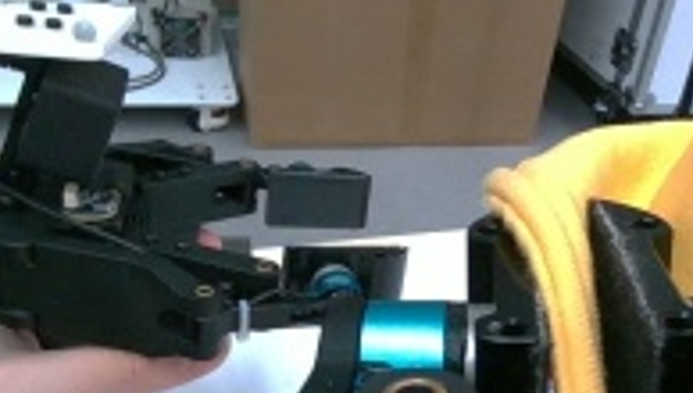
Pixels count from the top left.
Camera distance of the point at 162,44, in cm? 203 cm.
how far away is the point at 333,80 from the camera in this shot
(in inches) Its depth is about 71 in.
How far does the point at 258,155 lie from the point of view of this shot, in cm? It's roughly 182 cm from the lens.
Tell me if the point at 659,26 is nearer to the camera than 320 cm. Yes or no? yes
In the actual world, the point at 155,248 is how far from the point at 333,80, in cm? I'd say 158 cm.
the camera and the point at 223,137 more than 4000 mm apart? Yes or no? no
